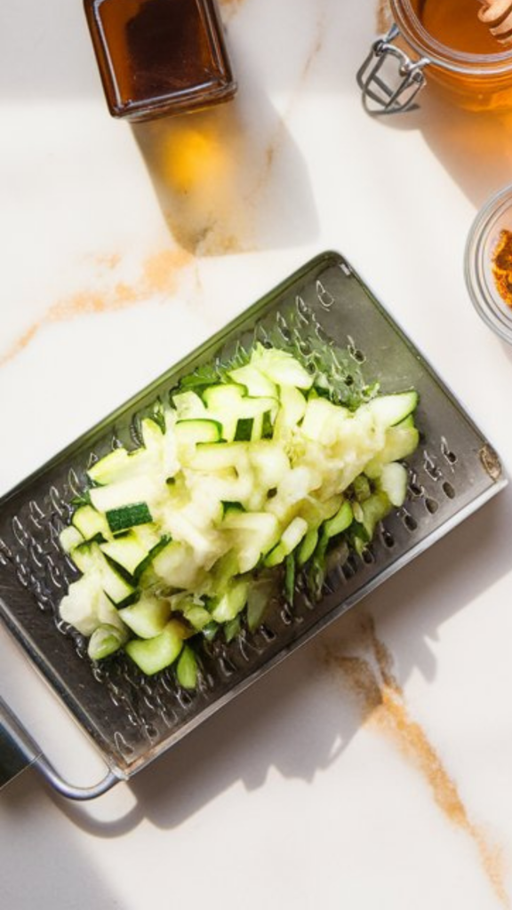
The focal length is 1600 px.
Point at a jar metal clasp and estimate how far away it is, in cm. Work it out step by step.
Position in the image: (392, 81)
Endpoints: (388, 113), (394, 24)
Apparent size = sqrt((394 - 388)^2 + (113 - 24)^2) = 89 px
Actual size: about 3.7 cm
Distance = focal length * actual size / apparent size = 1600 * 3.7 / 89 = 66.5 cm
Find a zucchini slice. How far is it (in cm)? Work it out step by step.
Position in the image: (157, 649)
Endpoints: (134, 662), (185, 631)
Apparent size = sqrt((185 - 134)^2 + (662 - 631)^2) = 60 px
Actual size: about 2.3 cm
Distance = focal length * actual size / apparent size = 1600 * 2.3 / 60 = 61.3 cm
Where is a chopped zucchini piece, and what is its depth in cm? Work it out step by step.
Position in the image: (281, 368)
Endpoints: (252, 352), (312, 385)
Apparent size = sqrt((312 - 252)^2 + (385 - 352)^2) = 68 px
Actual size: about 2.6 cm
Distance = focal length * actual size / apparent size = 1600 * 2.6 / 68 = 61.2 cm
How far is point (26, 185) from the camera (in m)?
0.679
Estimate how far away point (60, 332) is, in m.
0.677
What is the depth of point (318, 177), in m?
0.671
